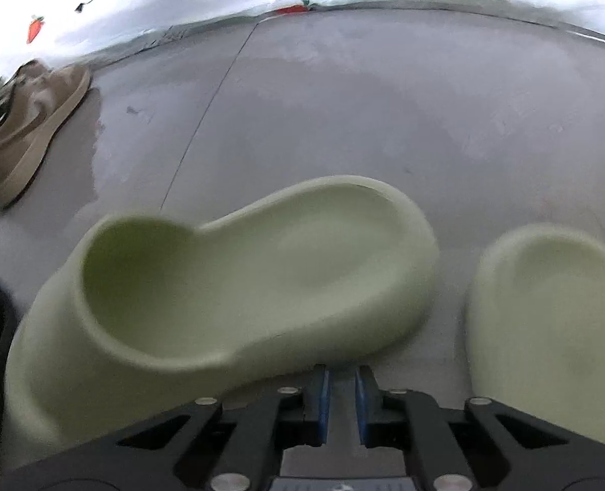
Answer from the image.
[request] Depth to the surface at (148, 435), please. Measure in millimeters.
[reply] 72
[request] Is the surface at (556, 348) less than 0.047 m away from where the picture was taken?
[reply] No
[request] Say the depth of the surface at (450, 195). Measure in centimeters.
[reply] 17.7
